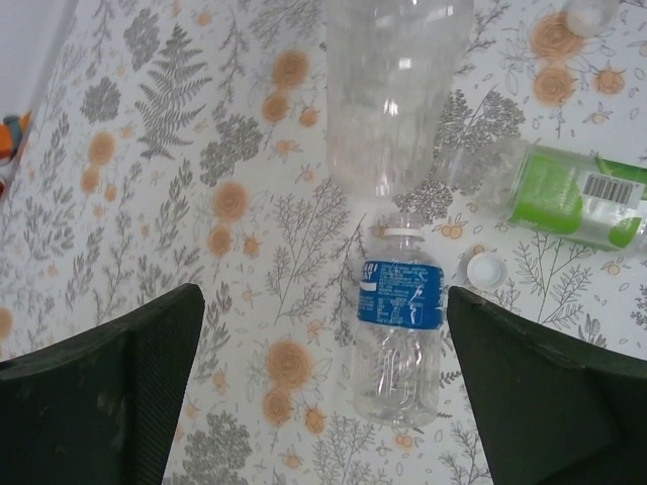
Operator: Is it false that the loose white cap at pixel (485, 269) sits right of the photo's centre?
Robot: no
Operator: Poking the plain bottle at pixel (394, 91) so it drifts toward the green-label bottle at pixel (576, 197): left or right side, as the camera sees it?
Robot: left
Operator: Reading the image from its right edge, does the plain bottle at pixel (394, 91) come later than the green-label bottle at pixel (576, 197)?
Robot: yes
